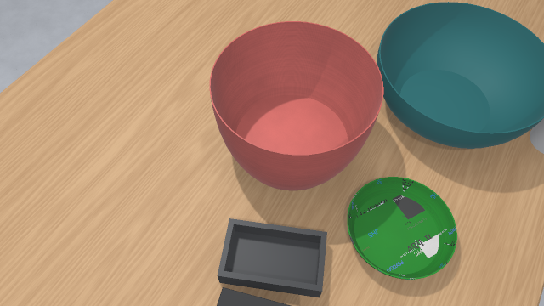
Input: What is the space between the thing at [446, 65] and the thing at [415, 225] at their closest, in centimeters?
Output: 4.5
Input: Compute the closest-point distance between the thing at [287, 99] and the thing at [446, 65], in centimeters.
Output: 1.8
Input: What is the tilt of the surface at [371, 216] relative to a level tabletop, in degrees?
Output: 0
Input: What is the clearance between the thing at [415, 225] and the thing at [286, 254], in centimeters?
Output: 1.9
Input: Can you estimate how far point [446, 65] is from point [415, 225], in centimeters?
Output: 21.4
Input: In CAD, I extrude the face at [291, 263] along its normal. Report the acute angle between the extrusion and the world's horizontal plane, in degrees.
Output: 90
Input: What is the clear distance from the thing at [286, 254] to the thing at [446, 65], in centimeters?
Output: 13.5
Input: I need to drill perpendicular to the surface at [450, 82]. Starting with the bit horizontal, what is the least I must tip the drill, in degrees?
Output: 90
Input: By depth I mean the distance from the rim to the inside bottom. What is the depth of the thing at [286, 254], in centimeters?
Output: 1.8
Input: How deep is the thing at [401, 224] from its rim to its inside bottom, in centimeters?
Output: 1.9
